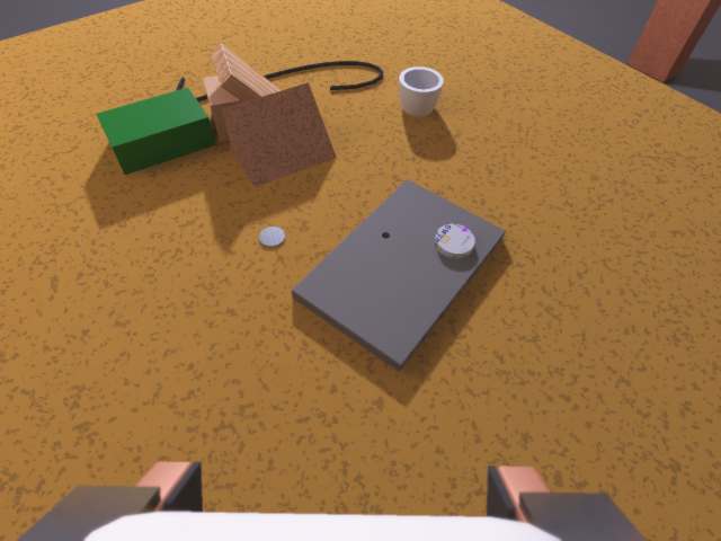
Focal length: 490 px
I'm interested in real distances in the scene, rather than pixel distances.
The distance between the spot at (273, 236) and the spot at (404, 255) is 11.8 cm.
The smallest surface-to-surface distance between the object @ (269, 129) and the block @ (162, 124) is 2.4 cm.
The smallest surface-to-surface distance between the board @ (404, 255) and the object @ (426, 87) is 11.1 cm.
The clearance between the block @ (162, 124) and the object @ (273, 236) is 13.2 cm.
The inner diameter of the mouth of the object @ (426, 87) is 3.9 cm.
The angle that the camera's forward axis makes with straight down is 37 degrees.
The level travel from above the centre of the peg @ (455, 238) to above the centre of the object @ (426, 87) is 21.3 cm.
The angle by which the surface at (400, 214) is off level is 0 degrees.
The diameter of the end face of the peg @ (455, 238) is 3.3 cm.
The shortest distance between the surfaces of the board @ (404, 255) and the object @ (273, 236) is 4.6 cm.
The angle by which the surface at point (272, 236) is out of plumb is 90 degrees.
